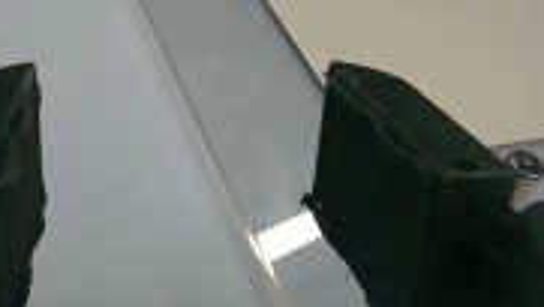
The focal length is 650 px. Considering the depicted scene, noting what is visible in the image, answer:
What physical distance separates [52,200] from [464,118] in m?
0.133

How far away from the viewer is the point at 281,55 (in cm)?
22.7

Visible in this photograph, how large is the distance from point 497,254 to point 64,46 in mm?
160

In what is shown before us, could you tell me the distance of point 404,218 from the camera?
0.088 meters

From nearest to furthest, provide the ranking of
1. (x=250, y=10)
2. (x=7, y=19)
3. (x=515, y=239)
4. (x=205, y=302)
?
1. (x=515, y=239)
2. (x=205, y=302)
3. (x=7, y=19)
4. (x=250, y=10)

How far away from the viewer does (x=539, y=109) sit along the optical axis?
0.773ft

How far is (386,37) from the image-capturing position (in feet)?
0.811

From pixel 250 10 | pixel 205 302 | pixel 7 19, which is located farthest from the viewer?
pixel 250 10

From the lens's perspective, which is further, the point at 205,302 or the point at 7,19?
the point at 7,19

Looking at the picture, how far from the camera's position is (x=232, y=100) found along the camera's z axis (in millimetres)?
205

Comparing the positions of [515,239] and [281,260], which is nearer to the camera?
[515,239]

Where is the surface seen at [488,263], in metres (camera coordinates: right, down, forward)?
(0.025, 0.013, 0.086)

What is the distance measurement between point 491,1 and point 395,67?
72 mm

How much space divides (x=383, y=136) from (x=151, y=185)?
0.095 m

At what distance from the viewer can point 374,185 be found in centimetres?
9.6

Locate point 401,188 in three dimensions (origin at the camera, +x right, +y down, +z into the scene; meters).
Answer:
(0.016, 0.004, 0.089)

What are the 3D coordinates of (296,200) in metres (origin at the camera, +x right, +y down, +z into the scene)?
(0.006, 0.013, 0.184)

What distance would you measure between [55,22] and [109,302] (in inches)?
4.31

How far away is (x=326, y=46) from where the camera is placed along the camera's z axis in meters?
0.235

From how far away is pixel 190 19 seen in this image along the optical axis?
9.06 inches

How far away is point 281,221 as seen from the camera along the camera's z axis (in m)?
0.176

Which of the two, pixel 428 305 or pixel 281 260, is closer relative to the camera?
pixel 428 305
